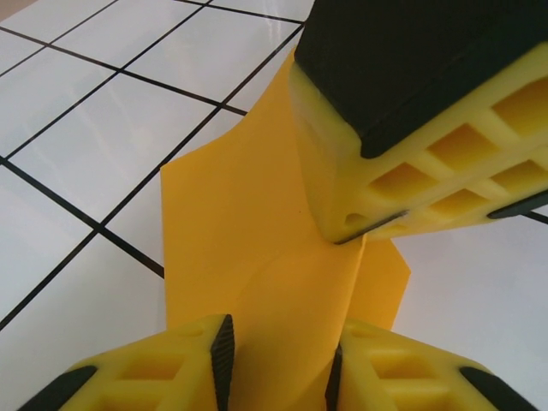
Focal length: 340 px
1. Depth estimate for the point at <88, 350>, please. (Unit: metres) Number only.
0.133
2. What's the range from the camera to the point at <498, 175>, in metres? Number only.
0.065
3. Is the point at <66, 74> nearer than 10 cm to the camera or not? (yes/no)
No
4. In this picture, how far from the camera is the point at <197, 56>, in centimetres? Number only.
24.4
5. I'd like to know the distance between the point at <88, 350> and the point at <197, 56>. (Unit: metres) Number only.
0.200
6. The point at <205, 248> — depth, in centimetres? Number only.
14.7
